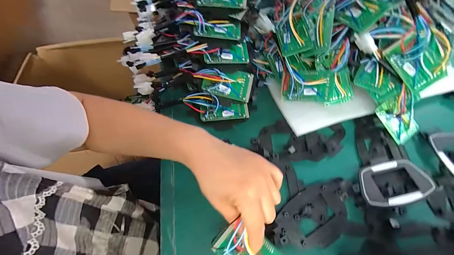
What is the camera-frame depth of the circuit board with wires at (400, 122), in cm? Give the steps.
Opposite edges: (384, 102), (410, 138)
Physical size parallel to the image plane ≈ 7.2 cm
Apparent size = √((410 - 384)² + (138 - 102)²) = 44 px
Focal length ≈ 210 px
Depth = focal length · physical size / apparent size = 210 · 7.2 / 44 = 34.4 cm
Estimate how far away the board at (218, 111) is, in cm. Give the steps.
Opposite edges: (182, 99), (249, 117)
Physical size parallel to the image plane ≈ 11.6 cm
Apparent size = √((249 - 182)² + (117 - 99)²) = 69 px
Depth = focal length · physical size / apparent size = 210 · 11.6 / 69 = 35.3 cm
